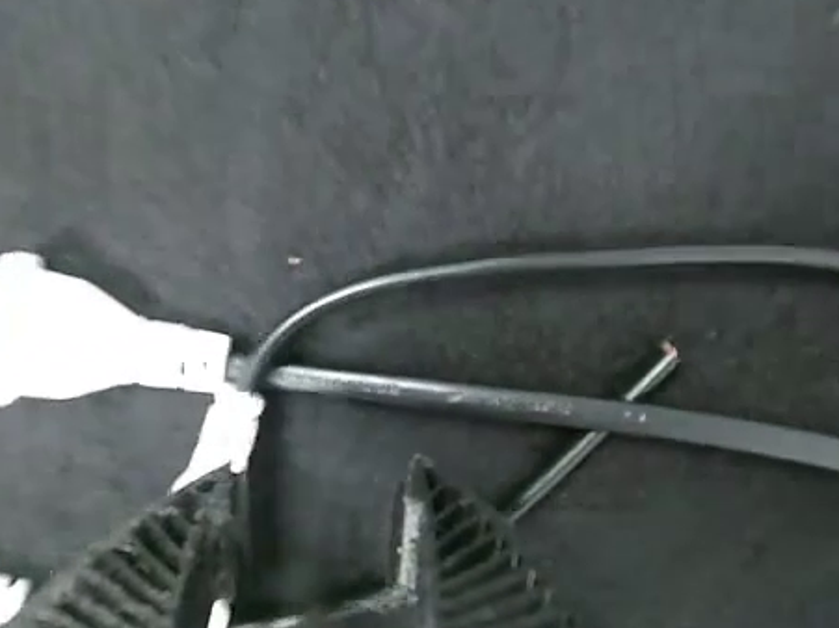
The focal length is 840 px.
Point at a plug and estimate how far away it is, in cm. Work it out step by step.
Location: (60, 340)
Opposite edges: (59, 273), (67, 399)
Size in pixels = √((67 − 59)² + (399 − 273)²) = 126 px
Actual size ≈ 2.1 cm
Distance = focal length × actual size ÷ size in pixels = 840 × 2.1 ÷ 126 = 14.0 cm
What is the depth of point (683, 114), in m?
0.121
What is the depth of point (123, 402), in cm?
14.8
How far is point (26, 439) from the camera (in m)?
0.153
